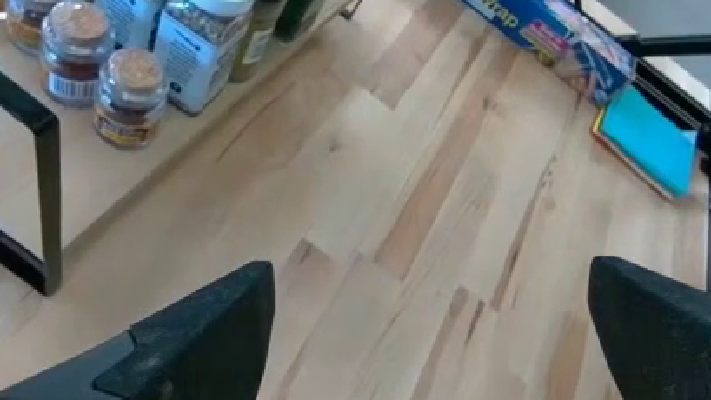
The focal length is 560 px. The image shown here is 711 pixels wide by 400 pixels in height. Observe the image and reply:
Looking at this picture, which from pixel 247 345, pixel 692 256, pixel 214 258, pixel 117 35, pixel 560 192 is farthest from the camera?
pixel 692 256

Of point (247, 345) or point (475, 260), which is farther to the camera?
point (475, 260)

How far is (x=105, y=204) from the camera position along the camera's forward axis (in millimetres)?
345

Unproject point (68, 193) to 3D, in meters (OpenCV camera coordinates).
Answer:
(-0.170, -0.004, 0.339)

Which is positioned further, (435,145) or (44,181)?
(435,145)

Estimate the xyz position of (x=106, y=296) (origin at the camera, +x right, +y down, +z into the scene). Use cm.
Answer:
(-15.8, 6.1, 36.5)

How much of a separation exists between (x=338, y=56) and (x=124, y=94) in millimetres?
277

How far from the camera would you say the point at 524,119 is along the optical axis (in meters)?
0.645

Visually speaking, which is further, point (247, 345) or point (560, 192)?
point (560, 192)

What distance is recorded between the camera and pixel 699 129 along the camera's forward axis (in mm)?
779

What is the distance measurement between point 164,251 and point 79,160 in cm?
8.3

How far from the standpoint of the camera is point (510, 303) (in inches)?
19.69

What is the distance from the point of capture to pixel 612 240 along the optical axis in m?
0.604

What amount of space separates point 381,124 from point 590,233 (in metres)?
0.257

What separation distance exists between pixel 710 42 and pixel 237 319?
793mm

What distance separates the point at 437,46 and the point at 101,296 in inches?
17.72

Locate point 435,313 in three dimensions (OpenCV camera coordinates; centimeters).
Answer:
(6.6, 9.3, 46.2)

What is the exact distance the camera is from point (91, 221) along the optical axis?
33.8 cm

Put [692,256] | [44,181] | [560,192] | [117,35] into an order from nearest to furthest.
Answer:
1. [44,181]
2. [117,35]
3. [560,192]
4. [692,256]

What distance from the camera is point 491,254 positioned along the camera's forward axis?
518mm

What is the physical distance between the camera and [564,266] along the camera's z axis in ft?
1.812

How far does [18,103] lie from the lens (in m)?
0.207

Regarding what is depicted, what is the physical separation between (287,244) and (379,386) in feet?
0.412
